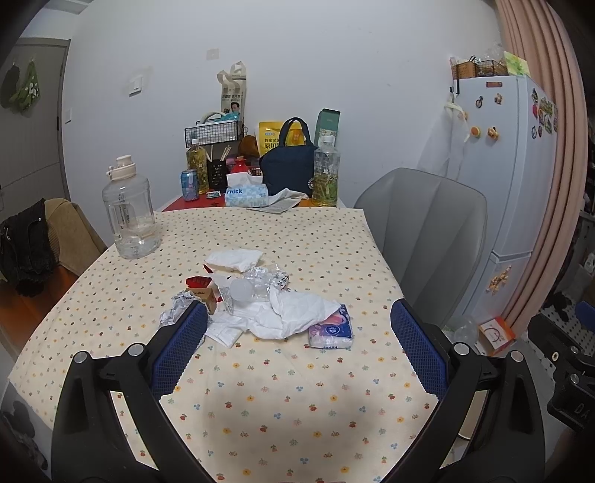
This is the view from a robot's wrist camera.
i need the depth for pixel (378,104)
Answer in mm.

about 966 mm

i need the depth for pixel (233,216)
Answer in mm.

about 651 mm

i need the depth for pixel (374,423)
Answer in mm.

about 168 mm

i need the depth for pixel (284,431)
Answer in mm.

about 165 mm

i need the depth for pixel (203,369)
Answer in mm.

about 225 mm

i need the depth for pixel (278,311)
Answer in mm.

about 290 mm

